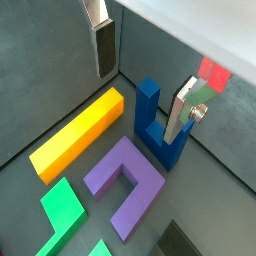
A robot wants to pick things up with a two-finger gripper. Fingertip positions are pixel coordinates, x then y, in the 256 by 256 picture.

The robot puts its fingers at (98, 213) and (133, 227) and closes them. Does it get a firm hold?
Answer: No

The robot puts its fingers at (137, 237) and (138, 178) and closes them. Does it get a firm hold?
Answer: No

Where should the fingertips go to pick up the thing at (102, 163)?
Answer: [[121, 183], [161, 216]]

